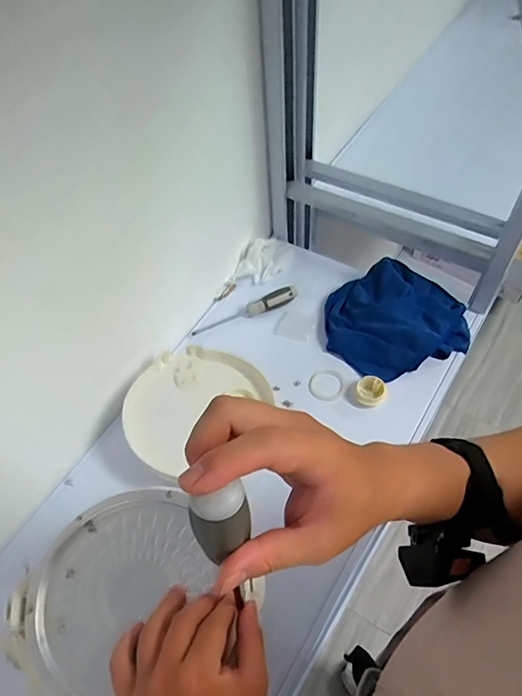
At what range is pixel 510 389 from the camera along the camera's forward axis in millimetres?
1926

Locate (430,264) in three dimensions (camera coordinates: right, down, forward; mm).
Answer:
(337, -159, 985)

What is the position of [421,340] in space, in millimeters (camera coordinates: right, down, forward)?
(248, -7, 750)

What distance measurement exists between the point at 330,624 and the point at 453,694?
4.302 feet

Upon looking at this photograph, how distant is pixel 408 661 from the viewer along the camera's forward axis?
322 millimetres

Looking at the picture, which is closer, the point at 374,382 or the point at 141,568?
the point at 141,568

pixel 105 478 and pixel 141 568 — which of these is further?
pixel 105 478

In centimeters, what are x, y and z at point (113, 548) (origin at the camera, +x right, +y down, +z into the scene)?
(-13.4, 18.3, 41.8)

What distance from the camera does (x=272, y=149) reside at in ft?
2.750

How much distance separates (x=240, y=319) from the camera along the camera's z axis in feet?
2.735

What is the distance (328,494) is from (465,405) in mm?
1851

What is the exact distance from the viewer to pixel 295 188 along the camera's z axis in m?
0.910

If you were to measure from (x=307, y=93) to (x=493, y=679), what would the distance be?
31.99 inches

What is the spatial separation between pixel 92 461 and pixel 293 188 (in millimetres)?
582

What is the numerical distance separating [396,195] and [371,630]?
1219 millimetres

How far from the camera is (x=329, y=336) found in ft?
2.593

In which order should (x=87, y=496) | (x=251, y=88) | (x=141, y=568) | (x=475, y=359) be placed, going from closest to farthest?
(x=141, y=568) < (x=87, y=496) < (x=251, y=88) < (x=475, y=359)

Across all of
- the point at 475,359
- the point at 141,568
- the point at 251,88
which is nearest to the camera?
the point at 141,568

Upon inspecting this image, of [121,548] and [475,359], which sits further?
[475,359]

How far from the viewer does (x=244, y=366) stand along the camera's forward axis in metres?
0.736

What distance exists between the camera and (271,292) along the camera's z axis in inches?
33.55

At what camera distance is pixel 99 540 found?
1.386ft

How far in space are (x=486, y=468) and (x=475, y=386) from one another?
173.1 centimetres
